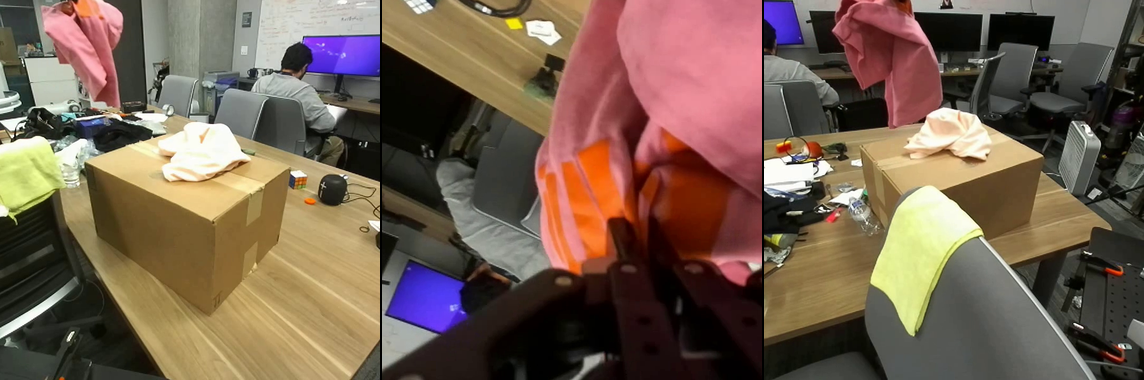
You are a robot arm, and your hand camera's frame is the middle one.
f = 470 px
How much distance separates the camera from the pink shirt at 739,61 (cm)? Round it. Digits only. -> 15
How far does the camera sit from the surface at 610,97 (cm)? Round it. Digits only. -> 18
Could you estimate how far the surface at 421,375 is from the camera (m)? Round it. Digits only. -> 0.09
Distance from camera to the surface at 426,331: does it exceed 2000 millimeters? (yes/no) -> yes
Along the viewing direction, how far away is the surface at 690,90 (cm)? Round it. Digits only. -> 15
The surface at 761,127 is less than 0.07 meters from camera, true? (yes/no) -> no
